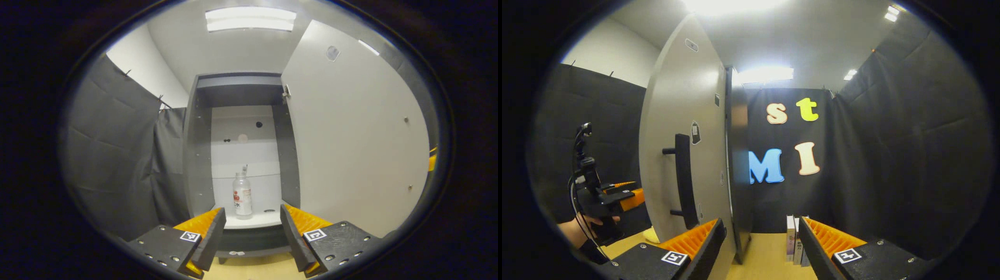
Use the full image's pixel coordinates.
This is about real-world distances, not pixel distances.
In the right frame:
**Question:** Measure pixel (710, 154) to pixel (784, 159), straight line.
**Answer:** The actual distance between pixel (710, 154) and pixel (784, 159) is close to 78.4 cm.

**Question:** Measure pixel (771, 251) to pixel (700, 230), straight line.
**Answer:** The actual distance between pixel (771, 251) and pixel (700, 230) is close to 67.6 cm.

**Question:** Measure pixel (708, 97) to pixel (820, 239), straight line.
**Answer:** The actual distance between pixel (708, 97) and pixel (820, 239) is close to 35.2 cm.

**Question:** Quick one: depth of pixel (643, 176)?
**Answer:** The depth at pixel (643, 176) is 13.4 cm.

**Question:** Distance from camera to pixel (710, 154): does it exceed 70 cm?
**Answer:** No.

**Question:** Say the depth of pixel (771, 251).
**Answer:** The distance between the lens and pixel (771, 251) is 53.5 cm.

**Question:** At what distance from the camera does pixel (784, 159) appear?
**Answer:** Seen from the camera, pixel (784, 159) lies at a depth of 103.5 cm.

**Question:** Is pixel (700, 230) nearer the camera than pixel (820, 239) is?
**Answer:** No.

